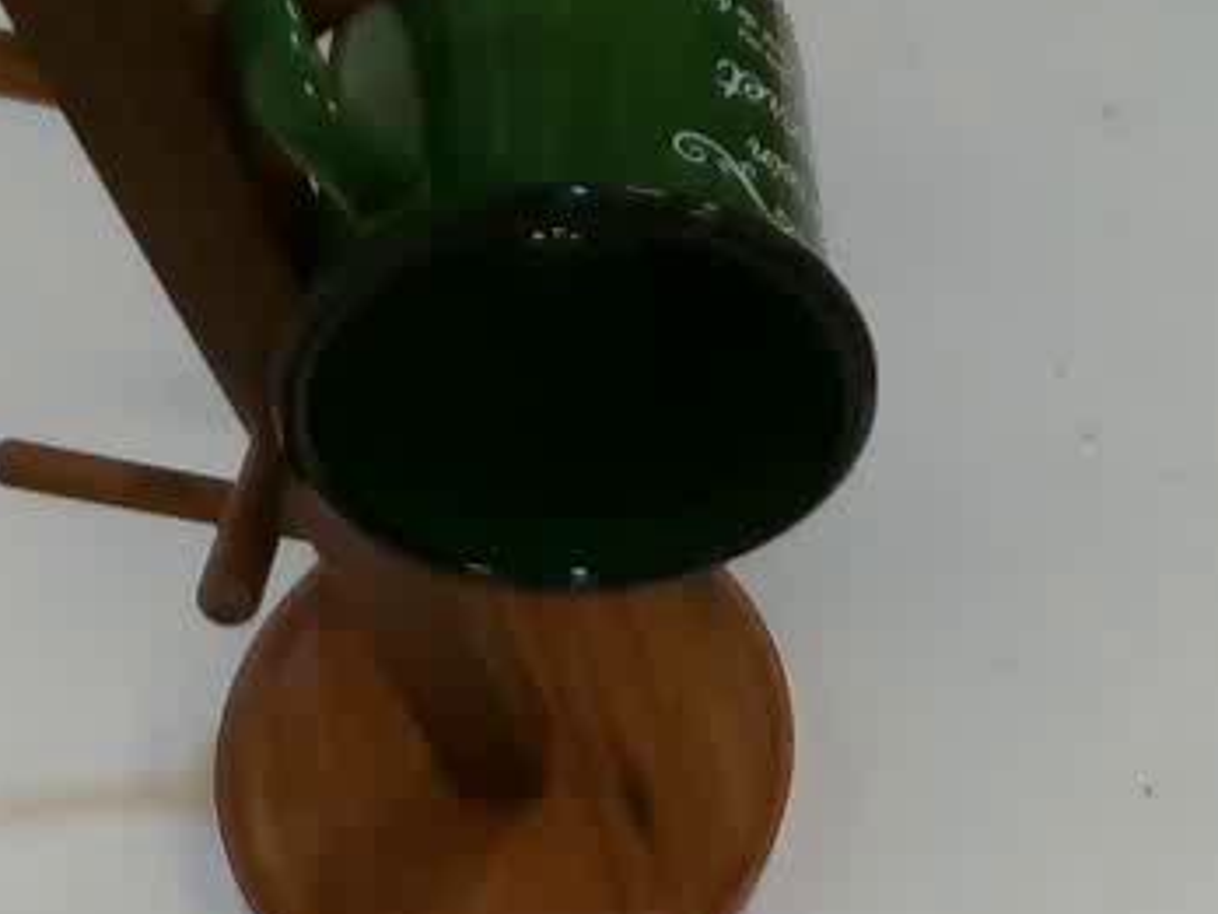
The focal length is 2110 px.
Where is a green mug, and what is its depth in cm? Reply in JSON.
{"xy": [572, 362], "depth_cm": 33.7}
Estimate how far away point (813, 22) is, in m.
0.645
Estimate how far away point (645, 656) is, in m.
0.547
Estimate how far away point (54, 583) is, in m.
0.597
